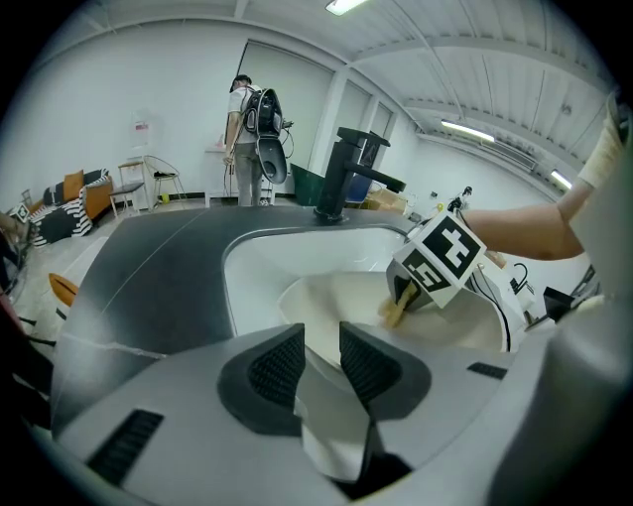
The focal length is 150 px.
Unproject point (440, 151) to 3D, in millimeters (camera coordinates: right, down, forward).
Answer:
(3486, -2878, 2971)

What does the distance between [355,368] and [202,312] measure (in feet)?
0.397

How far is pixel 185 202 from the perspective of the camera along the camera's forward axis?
1.739 metres

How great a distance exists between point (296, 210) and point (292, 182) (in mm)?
2559

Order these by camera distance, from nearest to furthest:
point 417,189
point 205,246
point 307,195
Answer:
1. point 205,246
2. point 307,195
3. point 417,189

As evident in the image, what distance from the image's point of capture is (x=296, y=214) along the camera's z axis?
285mm

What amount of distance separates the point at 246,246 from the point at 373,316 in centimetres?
28.5

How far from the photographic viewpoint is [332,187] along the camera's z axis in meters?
0.280

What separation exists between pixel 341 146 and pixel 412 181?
4.984 metres

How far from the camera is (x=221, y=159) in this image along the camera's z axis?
1.518 m

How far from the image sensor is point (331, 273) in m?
0.326

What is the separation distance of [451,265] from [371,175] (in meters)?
0.187

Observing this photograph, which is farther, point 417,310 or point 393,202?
point 393,202

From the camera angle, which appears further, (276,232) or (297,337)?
(276,232)

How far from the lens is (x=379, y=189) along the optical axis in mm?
2654

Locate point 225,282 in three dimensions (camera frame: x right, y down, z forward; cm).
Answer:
(-8.8, 2.9, 13.2)

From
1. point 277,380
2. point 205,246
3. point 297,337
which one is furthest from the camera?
point 205,246

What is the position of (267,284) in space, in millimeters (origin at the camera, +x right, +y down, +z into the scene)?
(-76, 48, 222)

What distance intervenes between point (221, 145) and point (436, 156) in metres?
5.135

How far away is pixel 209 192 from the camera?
1.687m

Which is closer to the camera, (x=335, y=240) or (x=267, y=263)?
(x=267, y=263)

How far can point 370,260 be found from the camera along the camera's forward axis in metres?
0.384

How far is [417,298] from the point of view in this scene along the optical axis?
21.3 cm
